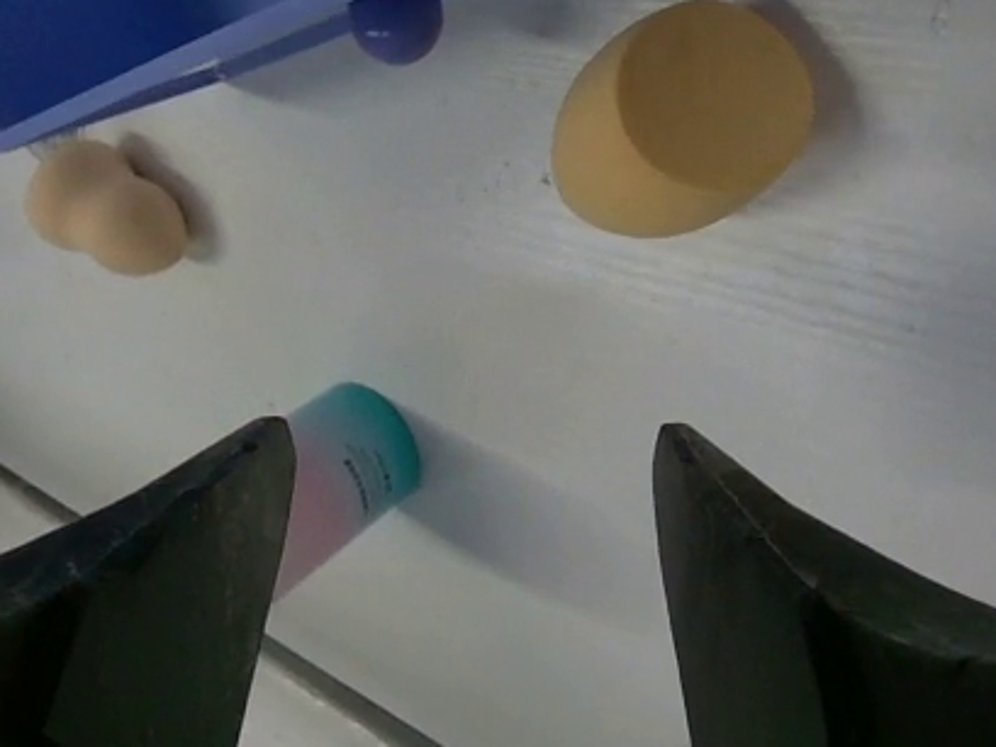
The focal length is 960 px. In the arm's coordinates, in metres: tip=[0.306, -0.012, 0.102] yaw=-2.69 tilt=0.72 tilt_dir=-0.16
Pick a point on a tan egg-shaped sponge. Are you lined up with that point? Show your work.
Tan egg-shaped sponge: pixel (687, 115)
Where the gripper would land if it went straight down: (715, 256)
Error right in the picture ≈ 0.006 m (measured in the arm's xy plane; from this camera angle, the point appears left of the landing spot)
Error up in the picture ≈ 0.039 m
Picture right, in the arm's axes = (cos(yaw), sin(yaw)) = (cos(-2.69), sin(-2.69)) = (-0.900, -0.436)
Picture up, in the arm's axes = (-sin(yaw), cos(yaw)) = (0.436, -0.900)
Move = error right × picture right + error up × picture up = 0.006 × (-0.900, -0.436) + 0.039 × (0.436, -0.900) = (0.012, -0.038) m
Goal = tip + move = (0.306, -0.012) + (0.012, -0.038) = (0.318, -0.050) m
Distance to move = √(0.012² + (-0.038)²) = 0.040 m
Lined up (within 0.02 m)? 0.040 ≥ 0.02, so no
